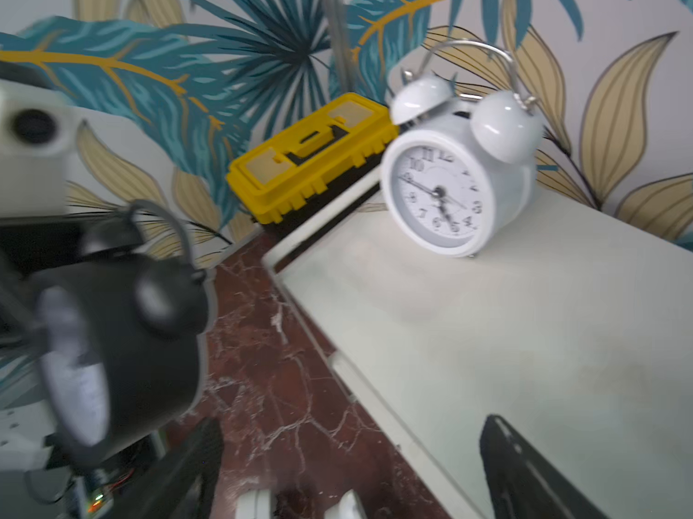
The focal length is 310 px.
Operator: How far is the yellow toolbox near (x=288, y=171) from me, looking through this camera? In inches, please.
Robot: Around 23.0 inches
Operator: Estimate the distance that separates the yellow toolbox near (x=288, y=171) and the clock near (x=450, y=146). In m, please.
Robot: Around 0.466 metres
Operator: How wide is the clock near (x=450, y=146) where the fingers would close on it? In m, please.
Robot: Around 0.088 metres
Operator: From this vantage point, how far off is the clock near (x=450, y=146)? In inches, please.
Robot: Around 6.3 inches
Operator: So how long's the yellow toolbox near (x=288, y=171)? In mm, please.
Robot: Around 346 millimetres
